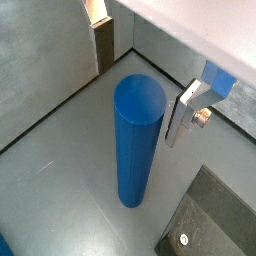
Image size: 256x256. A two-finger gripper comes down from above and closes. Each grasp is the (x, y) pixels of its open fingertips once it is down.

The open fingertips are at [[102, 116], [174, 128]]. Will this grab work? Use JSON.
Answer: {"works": true}

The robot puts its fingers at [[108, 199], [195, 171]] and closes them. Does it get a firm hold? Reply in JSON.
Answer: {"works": false, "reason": "misses"}

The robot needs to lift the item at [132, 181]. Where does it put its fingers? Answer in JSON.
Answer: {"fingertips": [[103, 121], [172, 132]]}

